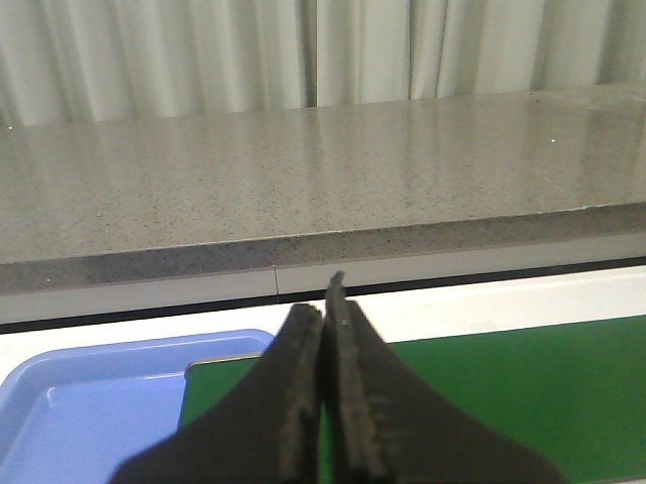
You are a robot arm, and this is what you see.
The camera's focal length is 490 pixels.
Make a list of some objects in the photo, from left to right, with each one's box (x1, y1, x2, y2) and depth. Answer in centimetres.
1. blue plastic tray: [0, 330, 273, 484], 47.1 cm
2. white curtain: [0, 0, 646, 125], 110.0 cm
3. gray stone slab: [0, 84, 646, 294], 69.3 cm
4. green mat: [180, 316, 646, 483], 37.5 cm

